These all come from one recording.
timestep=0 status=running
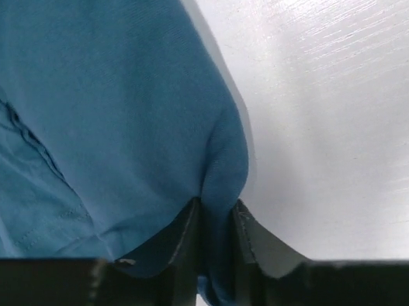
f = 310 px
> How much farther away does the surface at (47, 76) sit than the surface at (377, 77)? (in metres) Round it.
The front-to-back separation from the surface at (377, 77) back to the surface at (47, 76) is 0.03m.
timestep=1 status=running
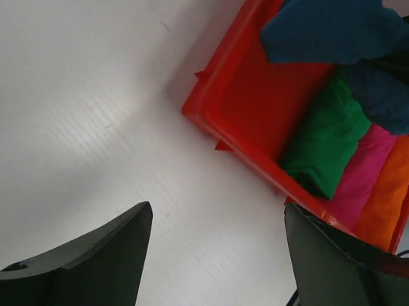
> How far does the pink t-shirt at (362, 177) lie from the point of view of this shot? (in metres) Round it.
The camera's distance to the pink t-shirt at (362, 177) comes out to 0.44m.
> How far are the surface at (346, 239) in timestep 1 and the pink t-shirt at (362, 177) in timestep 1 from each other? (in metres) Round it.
The real-world distance between the surface at (346, 239) in timestep 1 and the pink t-shirt at (362, 177) in timestep 1 is approximately 0.41m.
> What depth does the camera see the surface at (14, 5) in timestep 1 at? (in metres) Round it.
The camera's distance to the surface at (14, 5) in timestep 1 comes out to 0.26m.
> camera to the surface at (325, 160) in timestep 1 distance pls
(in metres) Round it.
The scene depth at the surface at (325, 160) in timestep 1 is 0.39m.
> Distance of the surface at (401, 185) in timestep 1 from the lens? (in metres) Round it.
The camera's distance to the surface at (401, 185) in timestep 1 comes out to 0.48m.
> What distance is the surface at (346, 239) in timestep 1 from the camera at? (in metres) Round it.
From where the picture was taken, the surface at (346, 239) in timestep 1 is about 0.09m away.
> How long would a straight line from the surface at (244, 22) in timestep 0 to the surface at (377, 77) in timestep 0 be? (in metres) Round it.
The actual distance between the surface at (244, 22) in timestep 0 and the surface at (377, 77) in timestep 0 is close to 0.05m.
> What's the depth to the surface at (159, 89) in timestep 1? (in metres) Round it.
Seen from the camera, the surface at (159, 89) in timestep 1 lies at a depth of 0.32m.
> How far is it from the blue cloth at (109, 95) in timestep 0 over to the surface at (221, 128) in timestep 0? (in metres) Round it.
From the blue cloth at (109, 95) in timestep 0 to the surface at (221, 128) in timestep 0 it is 0.05m.
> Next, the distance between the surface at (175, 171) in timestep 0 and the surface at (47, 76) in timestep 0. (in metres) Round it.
Measured point to point, the surface at (175, 171) in timestep 0 and the surface at (47, 76) in timestep 0 are 0.07m apart.
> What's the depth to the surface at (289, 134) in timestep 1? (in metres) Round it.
The scene depth at the surface at (289, 134) in timestep 1 is 0.43m.
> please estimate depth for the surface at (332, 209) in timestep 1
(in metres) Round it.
The distance from the camera to the surface at (332, 209) in timestep 1 is 0.42m.
